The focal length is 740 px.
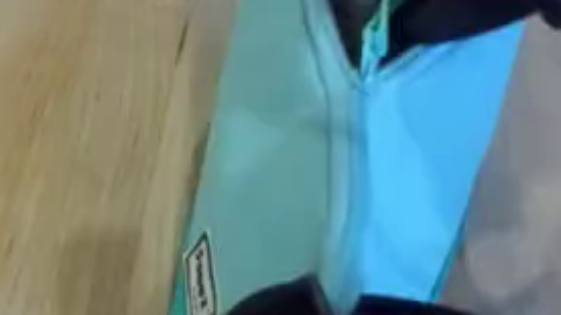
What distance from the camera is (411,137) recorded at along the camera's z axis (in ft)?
0.79

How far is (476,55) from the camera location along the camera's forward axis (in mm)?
250

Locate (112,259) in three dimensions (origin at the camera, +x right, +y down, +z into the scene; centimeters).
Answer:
(-6.8, 4.1, 29.3)

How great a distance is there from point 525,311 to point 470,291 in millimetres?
22

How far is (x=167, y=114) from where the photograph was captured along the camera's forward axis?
348 millimetres

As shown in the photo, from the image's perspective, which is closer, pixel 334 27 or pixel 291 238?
pixel 291 238

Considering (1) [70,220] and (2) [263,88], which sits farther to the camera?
(1) [70,220]

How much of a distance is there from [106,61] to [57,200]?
3.40 inches

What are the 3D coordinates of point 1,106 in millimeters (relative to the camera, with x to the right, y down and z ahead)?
(-130, -24, 334)

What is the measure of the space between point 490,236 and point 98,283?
169mm

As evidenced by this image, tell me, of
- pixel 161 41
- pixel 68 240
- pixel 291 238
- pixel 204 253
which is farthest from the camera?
pixel 161 41

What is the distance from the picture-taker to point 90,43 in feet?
1.21

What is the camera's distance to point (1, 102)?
336mm

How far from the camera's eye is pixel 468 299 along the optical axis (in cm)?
31.2

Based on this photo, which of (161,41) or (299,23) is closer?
(299,23)

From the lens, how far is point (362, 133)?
220 millimetres

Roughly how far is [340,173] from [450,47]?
0.06 meters

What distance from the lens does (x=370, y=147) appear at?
0.23 m

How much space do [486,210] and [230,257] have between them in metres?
0.16

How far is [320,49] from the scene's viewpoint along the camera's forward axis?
0.23 m

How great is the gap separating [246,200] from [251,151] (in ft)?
0.06

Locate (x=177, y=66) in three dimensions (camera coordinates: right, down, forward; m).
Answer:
(-0.051, -0.045, 0.370)

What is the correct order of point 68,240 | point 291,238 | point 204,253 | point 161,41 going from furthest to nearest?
point 161,41 > point 68,240 > point 204,253 > point 291,238
